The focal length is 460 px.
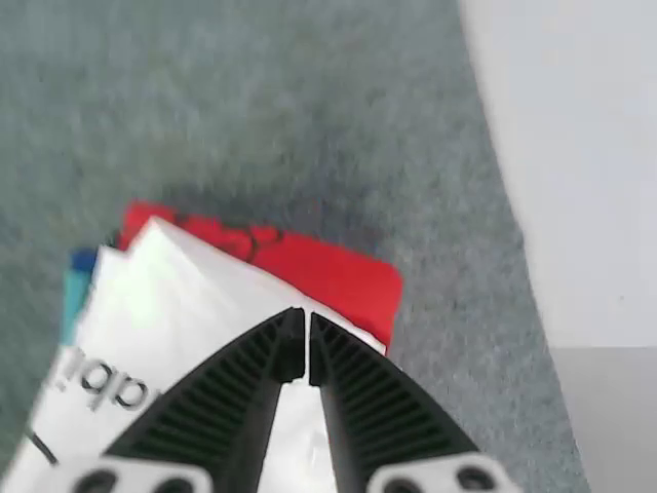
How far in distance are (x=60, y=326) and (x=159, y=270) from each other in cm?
9.7

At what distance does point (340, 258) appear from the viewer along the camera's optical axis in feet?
0.809

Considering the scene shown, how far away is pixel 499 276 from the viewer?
382mm

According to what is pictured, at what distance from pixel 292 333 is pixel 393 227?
23.9cm

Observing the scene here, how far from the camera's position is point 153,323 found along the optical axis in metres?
0.203

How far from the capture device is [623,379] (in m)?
0.379

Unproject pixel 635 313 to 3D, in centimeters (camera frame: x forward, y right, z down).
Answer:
(36.5, 23.3, 5.2)

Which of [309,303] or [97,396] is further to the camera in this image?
[309,303]

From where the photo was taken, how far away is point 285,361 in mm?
117

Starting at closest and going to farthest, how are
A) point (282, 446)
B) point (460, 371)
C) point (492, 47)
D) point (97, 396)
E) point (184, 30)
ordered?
point (97, 396) → point (282, 446) → point (184, 30) → point (460, 371) → point (492, 47)

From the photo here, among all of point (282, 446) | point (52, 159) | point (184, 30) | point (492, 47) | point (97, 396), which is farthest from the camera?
point (492, 47)

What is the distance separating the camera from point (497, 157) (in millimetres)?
398

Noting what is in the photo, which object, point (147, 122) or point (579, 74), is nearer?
point (147, 122)

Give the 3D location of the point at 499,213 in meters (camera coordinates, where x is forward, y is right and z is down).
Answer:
(0.391, 0.135, -0.029)

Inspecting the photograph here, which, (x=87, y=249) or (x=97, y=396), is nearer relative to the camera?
(x=97, y=396)

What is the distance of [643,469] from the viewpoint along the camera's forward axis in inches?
15.06

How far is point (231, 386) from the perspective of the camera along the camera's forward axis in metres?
0.097

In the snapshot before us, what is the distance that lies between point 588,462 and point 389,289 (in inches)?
10.84

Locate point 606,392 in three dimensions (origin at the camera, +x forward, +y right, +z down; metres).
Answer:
(0.384, 0.221, 0.121)

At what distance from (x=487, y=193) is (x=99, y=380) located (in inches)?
12.35

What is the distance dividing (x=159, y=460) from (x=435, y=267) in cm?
30.1

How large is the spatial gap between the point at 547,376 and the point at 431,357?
0.372 ft

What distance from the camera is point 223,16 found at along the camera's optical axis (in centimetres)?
32.0
